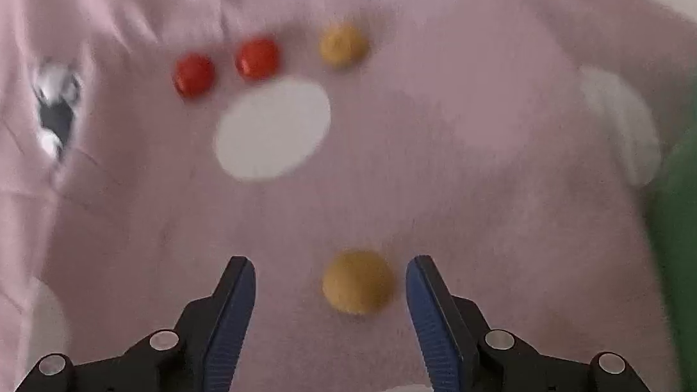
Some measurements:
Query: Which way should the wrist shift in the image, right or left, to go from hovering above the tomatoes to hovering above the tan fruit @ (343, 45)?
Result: right
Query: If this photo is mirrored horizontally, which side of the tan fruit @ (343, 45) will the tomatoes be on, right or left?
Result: right
